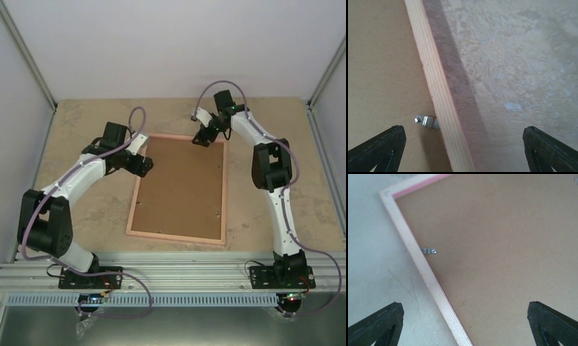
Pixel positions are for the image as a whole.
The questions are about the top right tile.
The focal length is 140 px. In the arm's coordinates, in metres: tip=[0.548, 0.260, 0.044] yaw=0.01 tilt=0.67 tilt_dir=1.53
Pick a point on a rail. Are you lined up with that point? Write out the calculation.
Rail: at (438, 96)
Where the gripper would land if it went straight down: (463, 132)
Gap right in the image ≈ -0.021 m
Gap up in the image ≈ 0.027 m
Image right, in the arm's axes = (cos(yaw), sin(yaw)) = (cos(0.01), sin(0.01)) = (1.000, 0.010)
Image up, in the arm's axes = (-sin(yaw), cos(yaw)) = (-0.010, 1.000)
Move = gap right · image right + gap up · image up = -0.021 · (1.000, 0.010) + 0.027 · (-0.010, 1.000) = (-0.021, 0.027) m
Target = tip + move = (0.548, 0.260) + (-0.021, 0.027) = (0.527, 0.287) m
Length of the move = √((-0.021)² + 0.027²) = 0.034 m
Lined up (within 0.02 m)? 0.034 ≥ 0.02, so no
